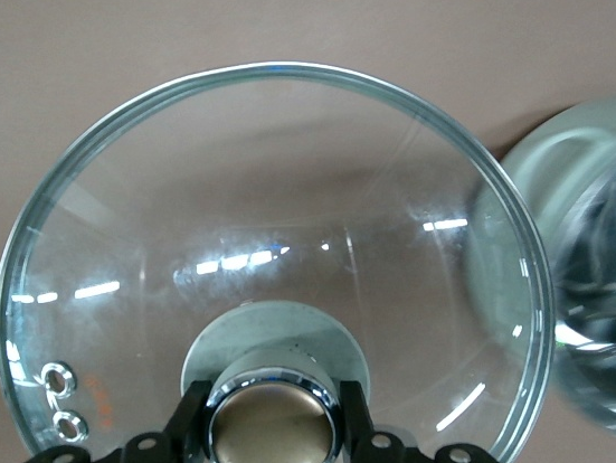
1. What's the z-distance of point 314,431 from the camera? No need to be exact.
131 millimeters.
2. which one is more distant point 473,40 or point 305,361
Point 473,40.
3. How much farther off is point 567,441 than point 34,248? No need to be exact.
282 millimeters.
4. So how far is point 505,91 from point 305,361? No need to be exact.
326 millimeters.
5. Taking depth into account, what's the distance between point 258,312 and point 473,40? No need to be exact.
315 millimeters.
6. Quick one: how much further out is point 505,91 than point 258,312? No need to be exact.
214 millimeters.
